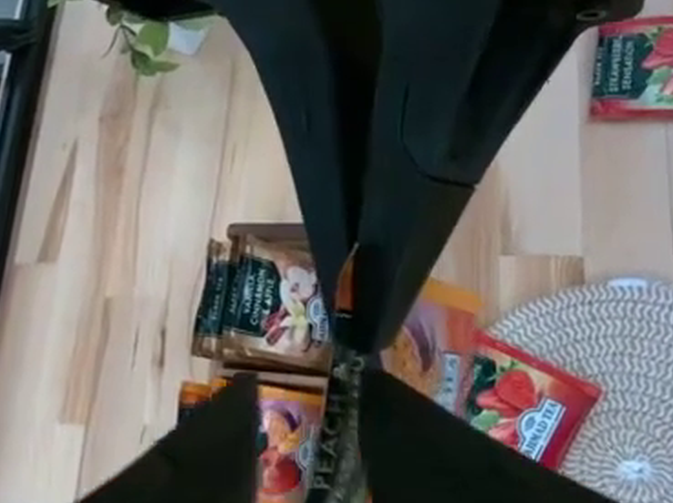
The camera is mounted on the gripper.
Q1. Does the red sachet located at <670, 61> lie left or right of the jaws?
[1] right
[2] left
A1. [1] right

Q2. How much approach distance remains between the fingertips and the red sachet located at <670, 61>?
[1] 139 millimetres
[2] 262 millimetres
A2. [2] 262 millimetres

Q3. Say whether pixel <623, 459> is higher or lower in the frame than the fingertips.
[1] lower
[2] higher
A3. [1] lower

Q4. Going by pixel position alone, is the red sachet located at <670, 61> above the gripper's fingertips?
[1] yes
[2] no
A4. [1] yes

